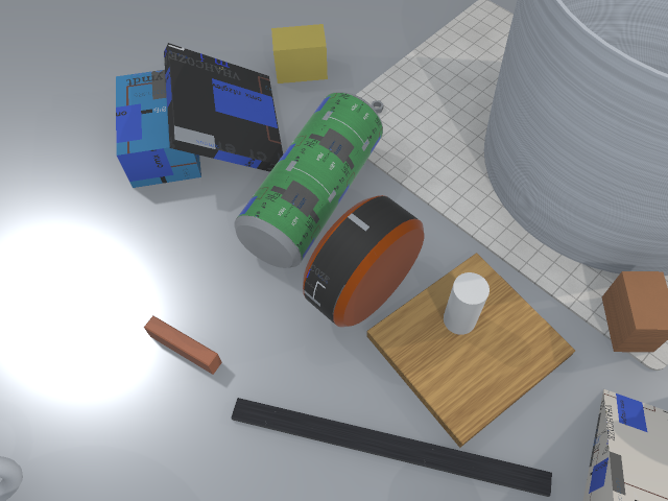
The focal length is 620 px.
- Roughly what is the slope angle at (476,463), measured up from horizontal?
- 0°
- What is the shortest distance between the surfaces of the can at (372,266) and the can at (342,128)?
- 21mm
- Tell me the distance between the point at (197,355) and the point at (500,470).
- 198mm
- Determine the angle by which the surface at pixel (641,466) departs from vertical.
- 57°
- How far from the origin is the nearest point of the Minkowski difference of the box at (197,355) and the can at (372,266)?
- 66mm
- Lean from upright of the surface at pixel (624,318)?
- 0°
